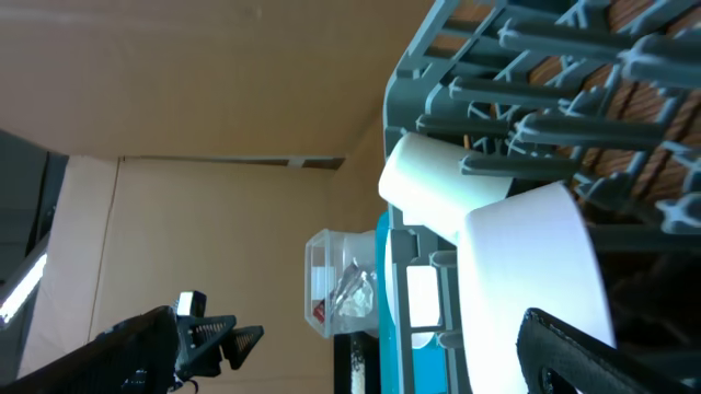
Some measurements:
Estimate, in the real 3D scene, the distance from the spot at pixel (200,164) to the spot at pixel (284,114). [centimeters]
About 59.2 centimeters

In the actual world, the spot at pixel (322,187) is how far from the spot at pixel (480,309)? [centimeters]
About 110.4 centimeters

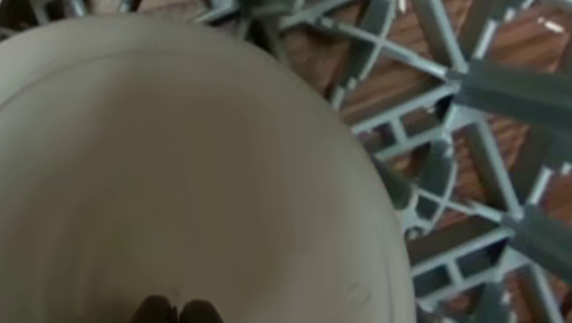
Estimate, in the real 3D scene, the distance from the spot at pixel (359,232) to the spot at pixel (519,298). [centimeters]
About 14.8 centimeters

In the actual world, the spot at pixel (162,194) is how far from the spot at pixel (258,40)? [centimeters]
About 11.3 centimeters

